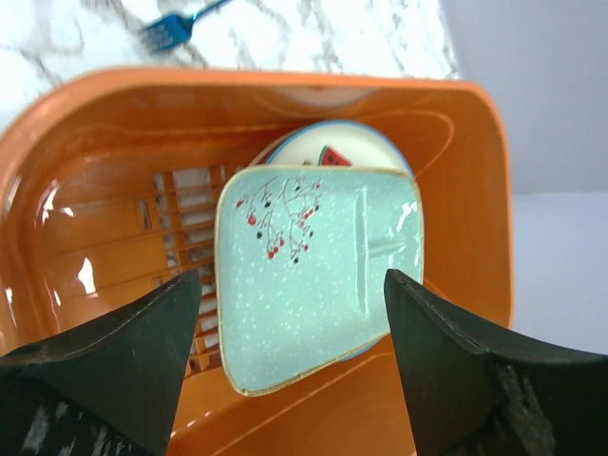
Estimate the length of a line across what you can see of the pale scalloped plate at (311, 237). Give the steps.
Actual size ≈ 13.8 cm
Opposite edges: (319, 166), (319, 368)
Size in pixels = 368 − 166 = 202 px
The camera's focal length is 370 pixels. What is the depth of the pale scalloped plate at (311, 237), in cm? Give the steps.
Depth = focal length × actual size ÷ size in pixels = 370 × 13.8 ÷ 202 = 25.3 cm
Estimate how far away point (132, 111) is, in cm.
18.3
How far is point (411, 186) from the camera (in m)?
0.332
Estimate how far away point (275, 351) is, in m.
0.242
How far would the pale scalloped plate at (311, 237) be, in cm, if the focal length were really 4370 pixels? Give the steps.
Depth = focal length × actual size ÷ size in pixels = 4370 × 13.8 ÷ 202 = 298.5 cm
